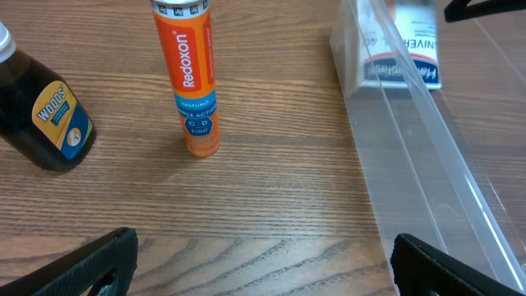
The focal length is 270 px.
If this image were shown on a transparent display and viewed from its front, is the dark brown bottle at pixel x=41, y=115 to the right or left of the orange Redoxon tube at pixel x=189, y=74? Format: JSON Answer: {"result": "left"}
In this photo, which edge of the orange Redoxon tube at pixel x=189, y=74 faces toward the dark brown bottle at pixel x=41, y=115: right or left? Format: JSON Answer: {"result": "left"}
